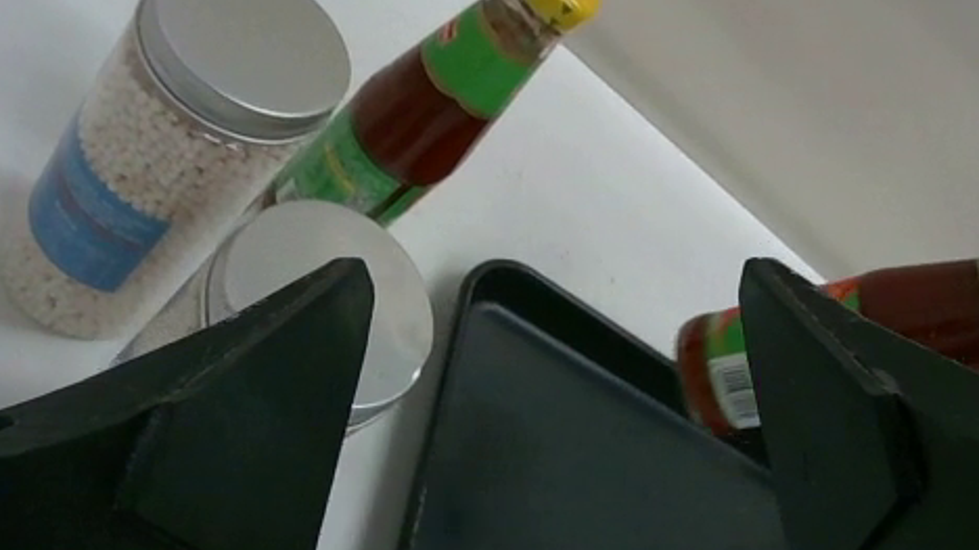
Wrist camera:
How far is the tray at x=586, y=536 in front of your fingers, counting only the direction they point? Answer in mm. Leave out the unit. -> 43
Fingertips to the jar at x=224, y=72, what's the distance? Answer in mm. Leave out the unit. -> 117
What lateral correction lines the TCP up with the tray? Answer in mm. -> 9 to the right
